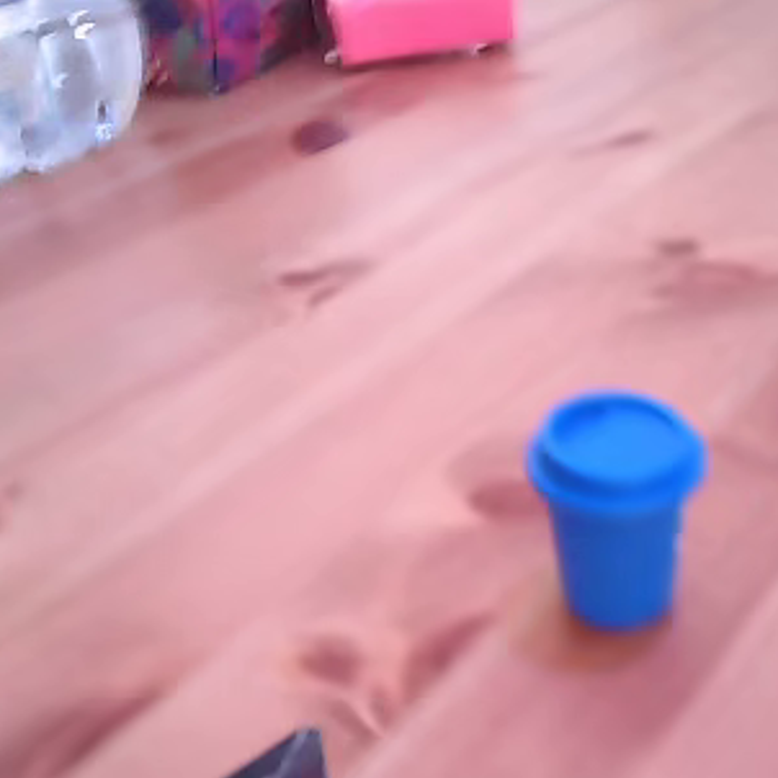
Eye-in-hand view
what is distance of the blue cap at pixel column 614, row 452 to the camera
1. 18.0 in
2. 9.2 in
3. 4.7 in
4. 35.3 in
2. 9.2 in
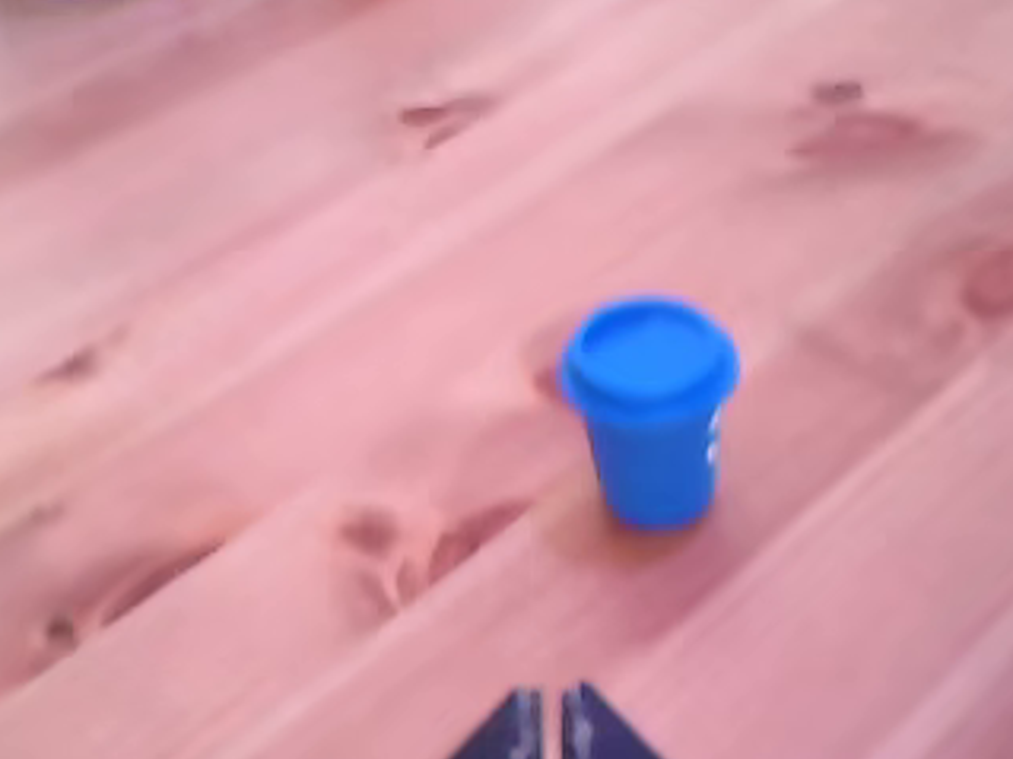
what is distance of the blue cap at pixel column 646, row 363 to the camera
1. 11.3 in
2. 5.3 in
1. 11.3 in
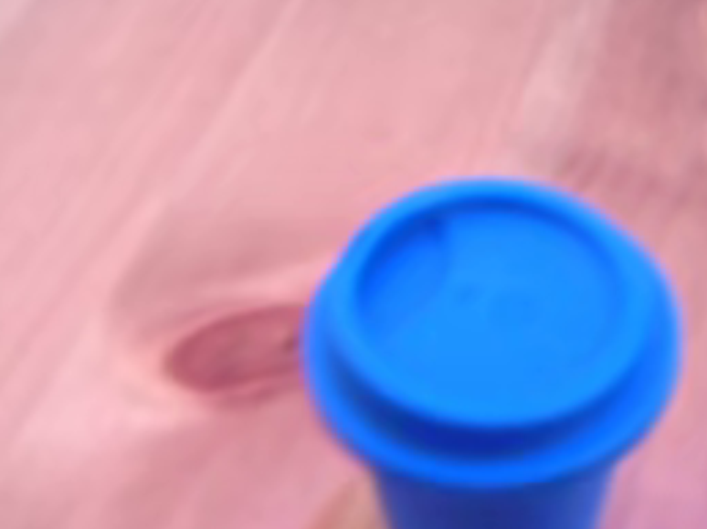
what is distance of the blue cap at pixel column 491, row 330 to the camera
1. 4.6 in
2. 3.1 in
1. 4.6 in
